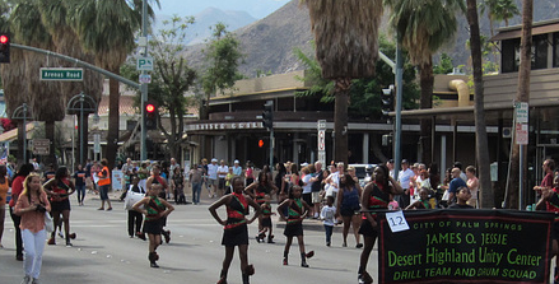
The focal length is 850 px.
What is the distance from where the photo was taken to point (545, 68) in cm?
2770

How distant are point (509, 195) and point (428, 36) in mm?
11591

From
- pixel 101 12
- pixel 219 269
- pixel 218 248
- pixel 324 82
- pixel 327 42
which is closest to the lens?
pixel 219 269

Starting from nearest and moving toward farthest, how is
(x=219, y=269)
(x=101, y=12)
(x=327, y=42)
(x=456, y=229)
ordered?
(x=456, y=229), (x=219, y=269), (x=327, y=42), (x=101, y=12)

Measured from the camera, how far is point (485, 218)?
12001 mm

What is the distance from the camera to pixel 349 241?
71.4 ft

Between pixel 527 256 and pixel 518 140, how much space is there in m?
8.73

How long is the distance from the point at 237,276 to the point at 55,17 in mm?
35286

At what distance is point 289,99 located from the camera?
5615cm

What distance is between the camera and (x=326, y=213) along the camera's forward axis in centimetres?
2026

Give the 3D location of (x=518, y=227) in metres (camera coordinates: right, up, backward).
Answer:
(3.37, -1.20, -12.11)

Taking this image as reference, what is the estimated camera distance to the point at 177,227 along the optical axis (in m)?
24.8

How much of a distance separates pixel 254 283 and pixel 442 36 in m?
22.2

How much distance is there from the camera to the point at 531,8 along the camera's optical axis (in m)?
22.0

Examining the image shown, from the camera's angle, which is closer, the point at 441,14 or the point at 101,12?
the point at 441,14

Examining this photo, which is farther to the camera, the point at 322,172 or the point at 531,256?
the point at 322,172

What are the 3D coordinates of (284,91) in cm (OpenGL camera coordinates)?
(33, 330, -5543)

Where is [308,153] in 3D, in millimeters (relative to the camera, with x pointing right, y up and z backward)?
(1763, -693, -51535)

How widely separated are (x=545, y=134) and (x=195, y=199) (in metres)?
15.9

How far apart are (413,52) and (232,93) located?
1108 inches

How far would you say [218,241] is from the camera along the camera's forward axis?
2070cm

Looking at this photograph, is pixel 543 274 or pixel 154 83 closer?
pixel 543 274

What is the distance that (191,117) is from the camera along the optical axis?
76.9 m
